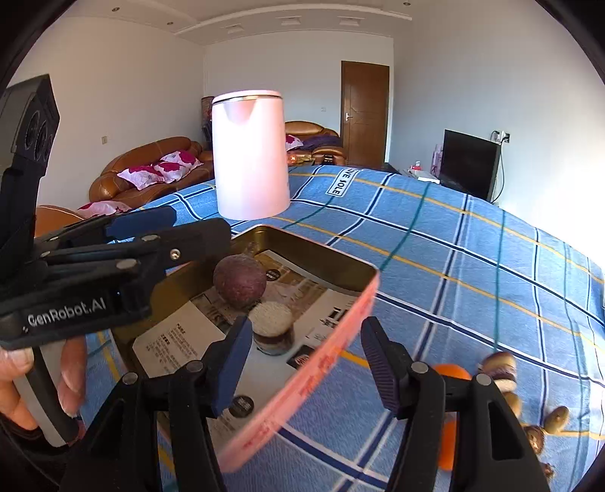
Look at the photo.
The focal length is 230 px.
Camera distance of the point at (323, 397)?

Roughly 14.5 centimeters from the viewpoint.

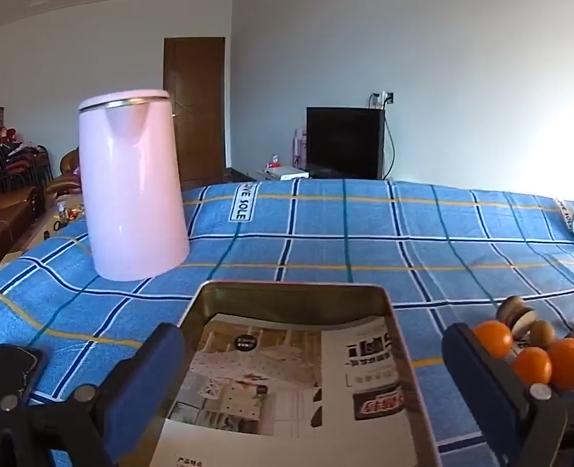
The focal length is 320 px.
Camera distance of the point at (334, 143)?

Roughly 196.3 centimeters from the viewpoint.

